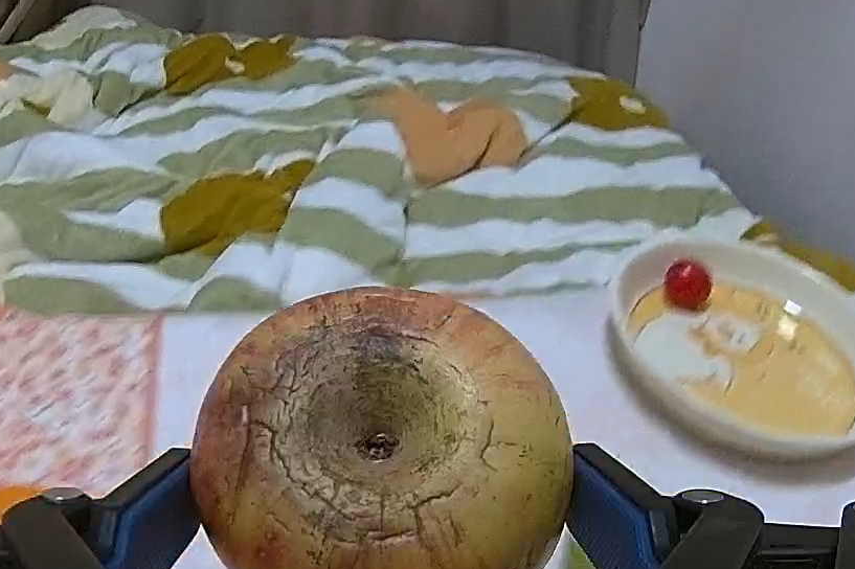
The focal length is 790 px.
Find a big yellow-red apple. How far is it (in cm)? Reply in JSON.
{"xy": [380, 468], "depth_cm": 12.1}
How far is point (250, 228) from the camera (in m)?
0.833
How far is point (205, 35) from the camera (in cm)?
134.2
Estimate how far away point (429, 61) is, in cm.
134.4
